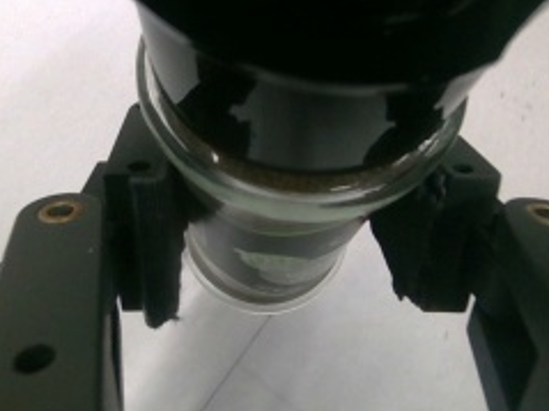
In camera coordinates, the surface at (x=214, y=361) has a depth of 15.6 centimeters.
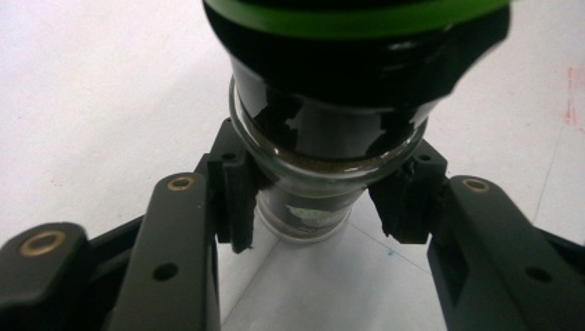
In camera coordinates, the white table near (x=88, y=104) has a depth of 15.1 centimeters.
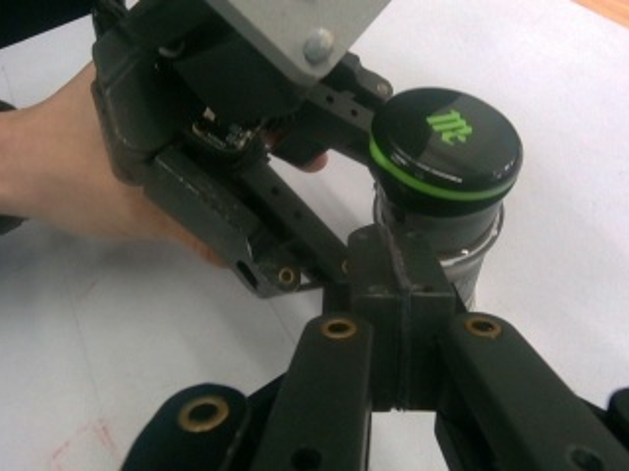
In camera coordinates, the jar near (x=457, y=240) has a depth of 10.1 centimeters.
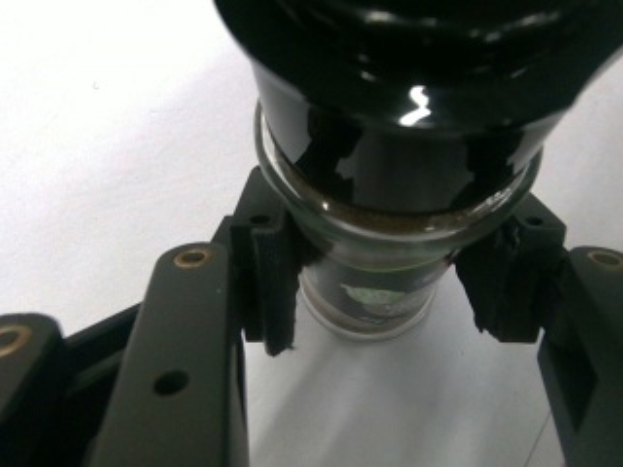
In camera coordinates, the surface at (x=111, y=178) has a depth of 15.4 centimeters.
